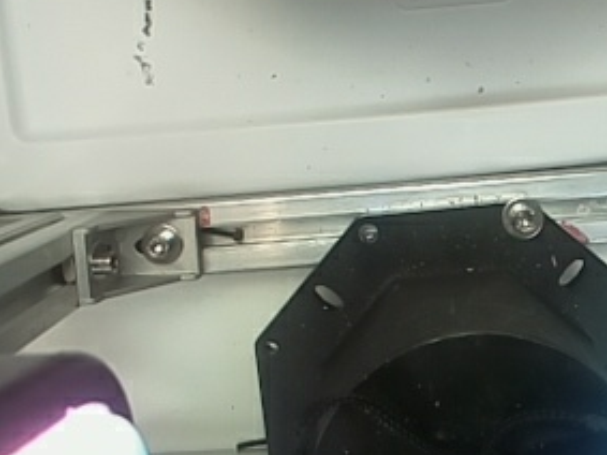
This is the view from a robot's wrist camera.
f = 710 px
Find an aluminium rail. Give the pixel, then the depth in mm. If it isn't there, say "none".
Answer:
(582, 202), 271 mm
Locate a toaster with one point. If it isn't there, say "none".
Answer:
none
